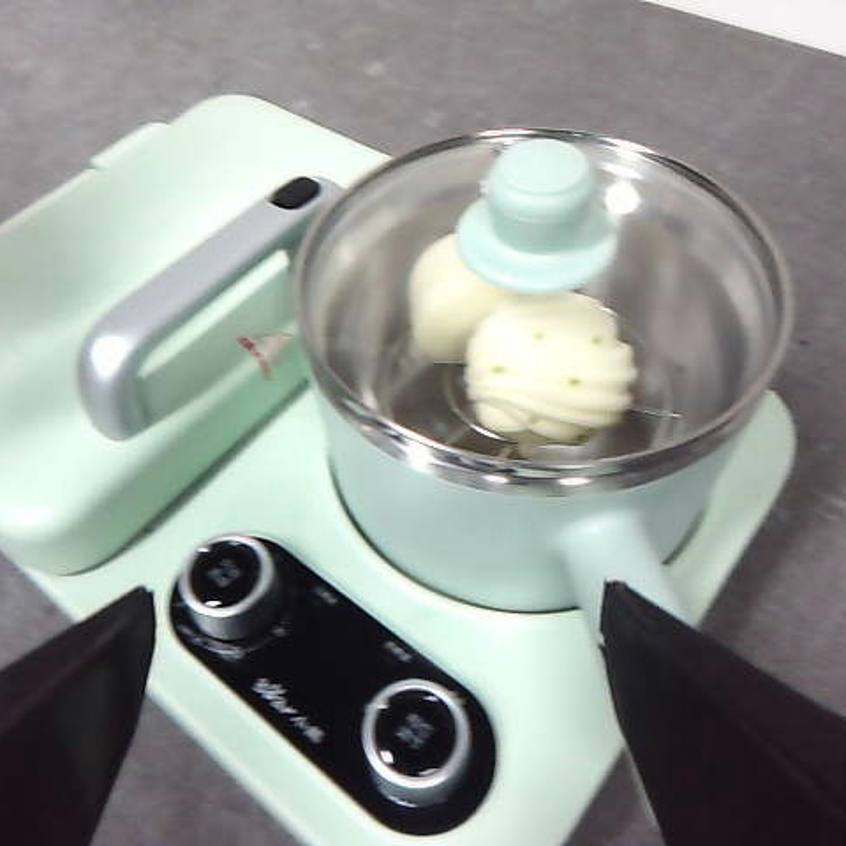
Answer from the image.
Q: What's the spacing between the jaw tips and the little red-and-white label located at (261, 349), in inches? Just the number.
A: 8.6
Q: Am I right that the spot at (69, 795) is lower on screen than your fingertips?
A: Yes.
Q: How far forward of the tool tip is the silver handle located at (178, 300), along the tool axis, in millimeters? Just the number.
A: 188
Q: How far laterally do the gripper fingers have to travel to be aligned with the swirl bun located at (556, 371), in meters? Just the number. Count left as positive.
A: -0.058
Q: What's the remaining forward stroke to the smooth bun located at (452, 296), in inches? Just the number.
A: 7.3
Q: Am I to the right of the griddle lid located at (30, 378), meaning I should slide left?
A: Yes.
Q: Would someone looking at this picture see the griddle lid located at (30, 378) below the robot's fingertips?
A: No.
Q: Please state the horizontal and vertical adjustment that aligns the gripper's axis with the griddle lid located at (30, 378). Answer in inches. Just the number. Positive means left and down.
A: 5.6, 1.1
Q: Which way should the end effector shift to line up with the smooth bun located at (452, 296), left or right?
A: right
